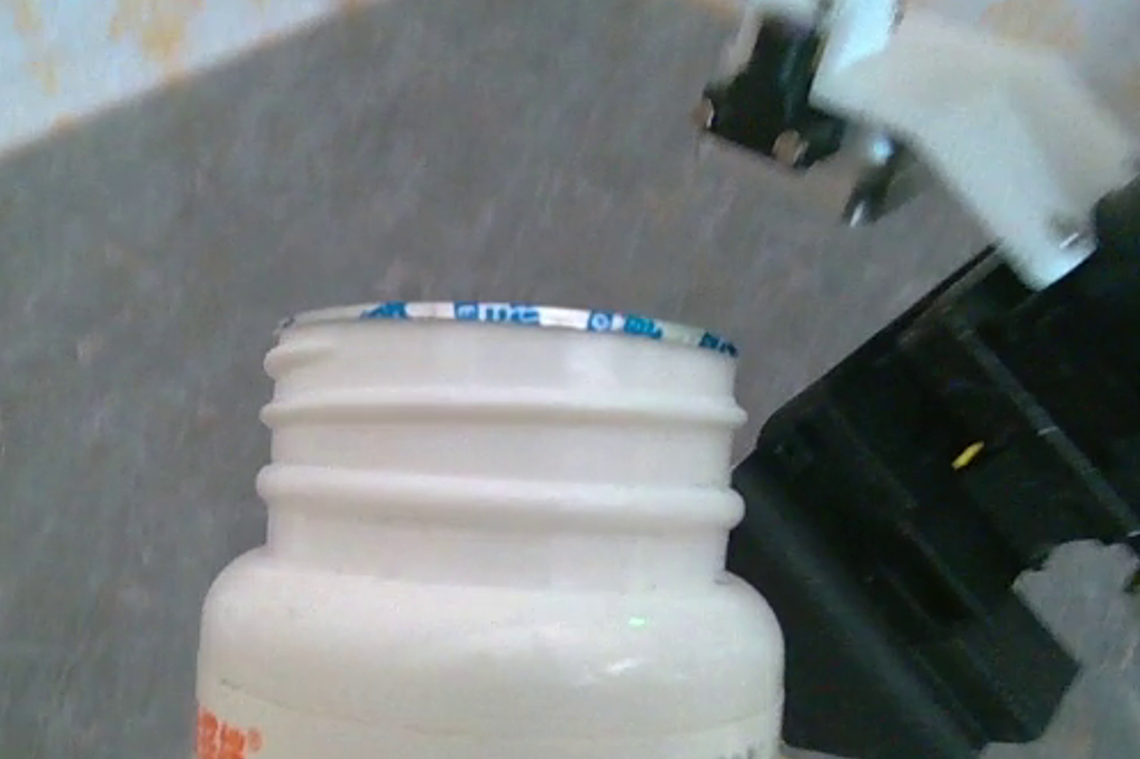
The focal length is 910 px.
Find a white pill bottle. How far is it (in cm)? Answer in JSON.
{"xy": [489, 677], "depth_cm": 5.3}
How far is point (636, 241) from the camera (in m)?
0.447
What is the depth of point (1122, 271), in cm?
13.6
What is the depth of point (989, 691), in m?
0.138
